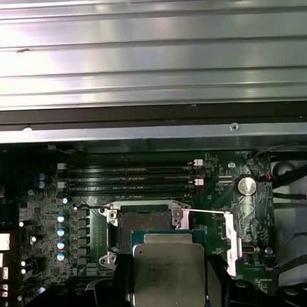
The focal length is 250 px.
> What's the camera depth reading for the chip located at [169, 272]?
14.9 centimetres
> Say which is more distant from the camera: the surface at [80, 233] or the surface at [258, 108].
The surface at [80, 233]
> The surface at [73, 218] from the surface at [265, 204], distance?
21.5 centimetres
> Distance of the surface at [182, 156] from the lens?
28.5 centimetres
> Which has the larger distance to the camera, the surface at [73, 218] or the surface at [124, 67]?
The surface at [124, 67]
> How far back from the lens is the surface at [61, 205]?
28.3 centimetres
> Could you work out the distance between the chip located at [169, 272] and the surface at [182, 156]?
15.4 centimetres
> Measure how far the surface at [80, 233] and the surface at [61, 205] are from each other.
3.9 centimetres
